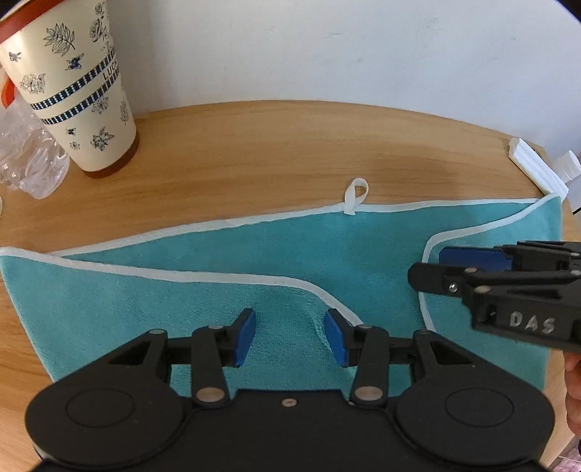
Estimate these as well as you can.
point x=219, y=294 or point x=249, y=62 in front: Point x=219, y=294
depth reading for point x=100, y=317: 16.2 centimeters
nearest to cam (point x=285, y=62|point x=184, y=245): Point x=184, y=245
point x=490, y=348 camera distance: 19.4 centimeters
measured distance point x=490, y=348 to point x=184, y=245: 28.2 centimeters
